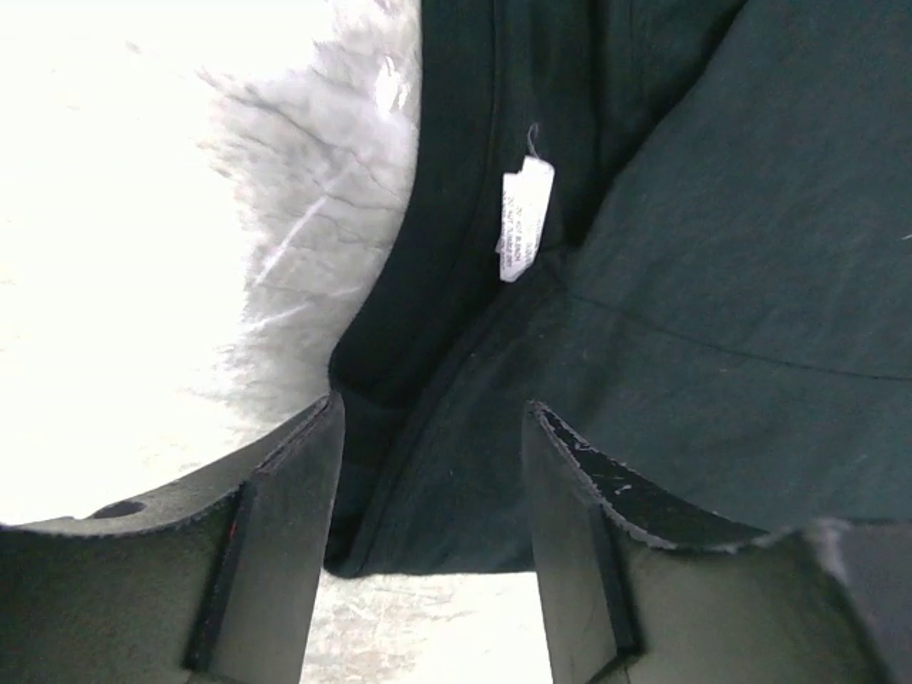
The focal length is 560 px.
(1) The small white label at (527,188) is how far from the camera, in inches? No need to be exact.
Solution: Close to 6 inches.
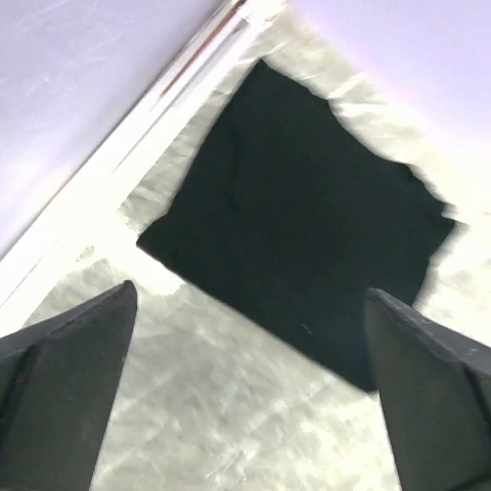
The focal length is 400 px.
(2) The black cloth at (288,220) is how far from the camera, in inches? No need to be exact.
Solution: Close to 16 inches.
